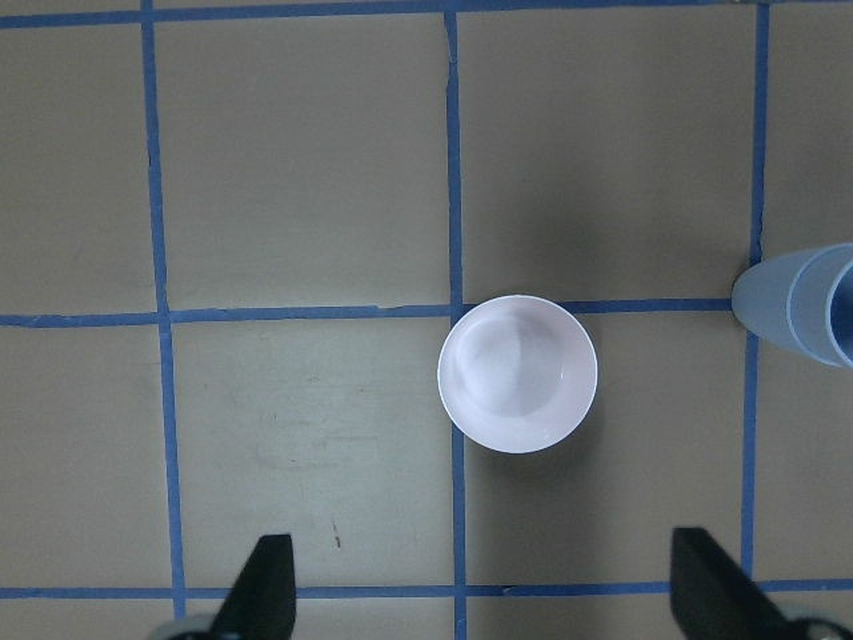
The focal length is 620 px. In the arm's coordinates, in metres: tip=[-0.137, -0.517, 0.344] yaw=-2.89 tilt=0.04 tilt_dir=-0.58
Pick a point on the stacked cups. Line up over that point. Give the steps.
Stacked cups: pixel (805, 299)
Spot straight below the gripper: (456, 359)
Offset right in the image ≈ 0.212 m
Offset up in the image ≈ 0.053 m
Image right, in the arm's axes = (cos(yaw), sin(yaw)) = (cos(-2.89), sin(-2.89)) = (-0.969, -0.249)
Image up, in the arm's axes = (-sin(yaw), cos(yaw)) = (0.249, -0.969)
Move = offset right * image right + offset up * image up = 0.212 * (-0.969, -0.249) + 0.053 * (0.249, -0.969) = (-0.192, -0.104) m
Goal = tip + move = (-0.137, -0.517) + (-0.192, -0.104) = (-0.329, -0.621) m
Length of the move = sqrt((-0.192)^2 + (-0.104)^2) = 0.218 m
Lined up before the move (within 0.02 m)? 0.218 >= 0.02, so no
